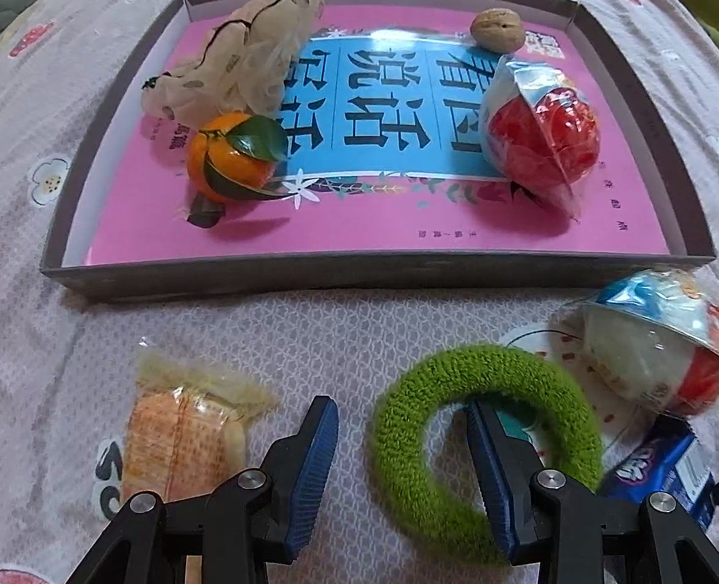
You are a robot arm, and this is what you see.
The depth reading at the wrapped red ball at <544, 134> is 11.7 centimeters.
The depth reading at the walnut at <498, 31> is 17.6 centimeters.
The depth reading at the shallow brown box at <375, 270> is 12.7 centimeters.
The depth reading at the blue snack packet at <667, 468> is 9.2 centimeters.
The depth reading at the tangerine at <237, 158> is 13.2 centimeters.
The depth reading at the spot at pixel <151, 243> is 15.1 centimeters.
